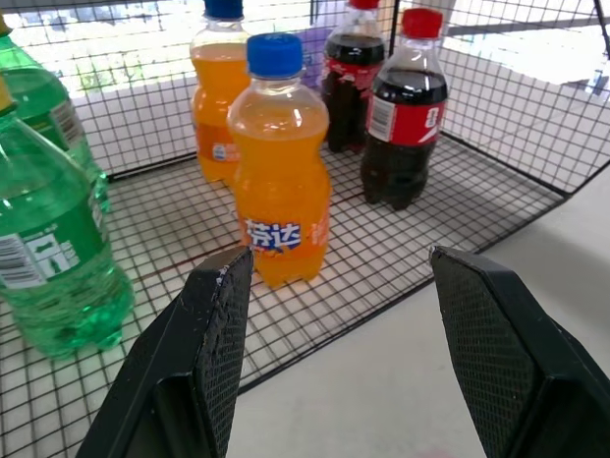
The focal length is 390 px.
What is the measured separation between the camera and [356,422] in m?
0.200

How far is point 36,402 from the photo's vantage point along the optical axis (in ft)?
0.673

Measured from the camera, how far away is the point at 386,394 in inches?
8.37

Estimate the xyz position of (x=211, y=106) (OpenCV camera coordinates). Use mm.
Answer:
(-75, -99, 313)

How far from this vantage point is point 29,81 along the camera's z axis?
256 mm

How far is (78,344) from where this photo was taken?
21.9 cm

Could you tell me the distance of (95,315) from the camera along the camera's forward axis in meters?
0.219

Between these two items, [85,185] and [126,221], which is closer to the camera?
[85,185]

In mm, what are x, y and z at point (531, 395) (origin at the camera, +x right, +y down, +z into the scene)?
(36, 27, 61)

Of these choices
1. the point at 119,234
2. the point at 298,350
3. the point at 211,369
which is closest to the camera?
the point at 211,369

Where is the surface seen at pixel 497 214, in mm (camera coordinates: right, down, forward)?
(172, -13, 344)

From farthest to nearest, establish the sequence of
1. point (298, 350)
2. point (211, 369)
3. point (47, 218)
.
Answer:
point (298, 350)
point (47, 218)
point (211, 369)

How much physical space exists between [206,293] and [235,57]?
0.892ft

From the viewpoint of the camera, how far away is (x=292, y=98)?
0.209 m

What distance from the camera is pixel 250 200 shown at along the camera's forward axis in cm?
23.4

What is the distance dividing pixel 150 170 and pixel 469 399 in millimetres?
365

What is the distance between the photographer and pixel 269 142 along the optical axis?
211 millimetres

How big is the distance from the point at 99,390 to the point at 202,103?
0.219 meters

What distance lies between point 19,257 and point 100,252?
0.039m

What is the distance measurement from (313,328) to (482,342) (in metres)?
0.179

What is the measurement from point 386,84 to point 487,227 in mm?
149

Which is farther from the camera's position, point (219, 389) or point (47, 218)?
point (47, 218)

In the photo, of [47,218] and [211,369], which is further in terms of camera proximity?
[47,218]
